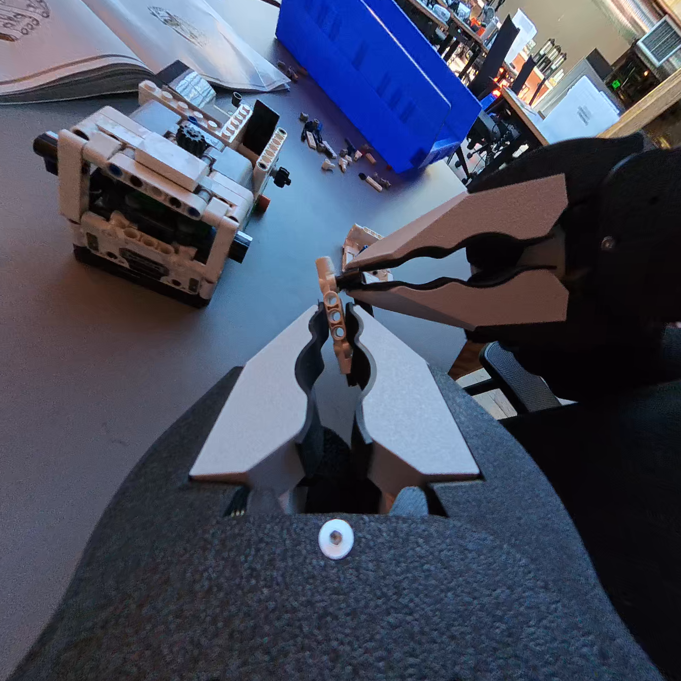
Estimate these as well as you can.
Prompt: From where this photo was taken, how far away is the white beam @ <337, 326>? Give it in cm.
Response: Somewhere near 13.3cm.

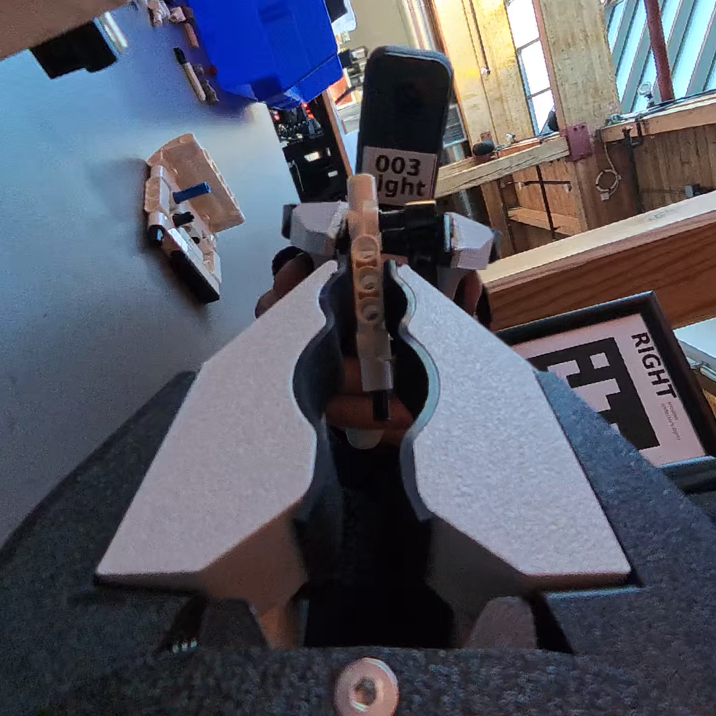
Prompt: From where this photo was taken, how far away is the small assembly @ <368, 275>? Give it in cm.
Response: Somewhere near 13.4cm.

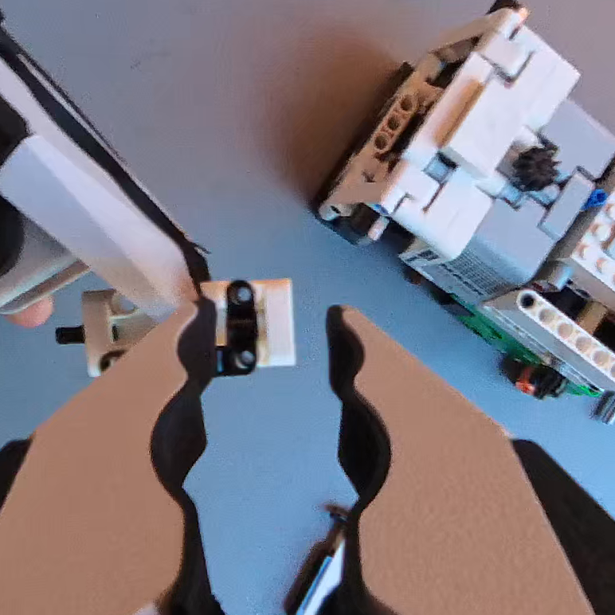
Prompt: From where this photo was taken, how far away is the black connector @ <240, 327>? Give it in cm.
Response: Somewhere near 16.7cm.

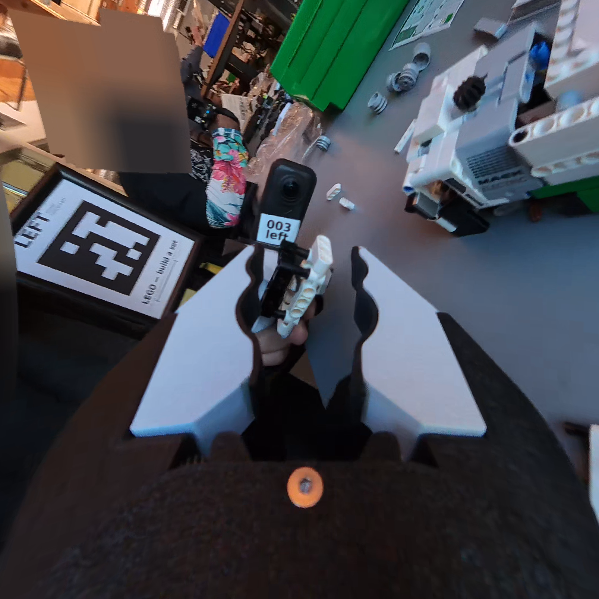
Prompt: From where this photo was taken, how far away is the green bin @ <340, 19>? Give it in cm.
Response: Somewhere near 36.2cm.

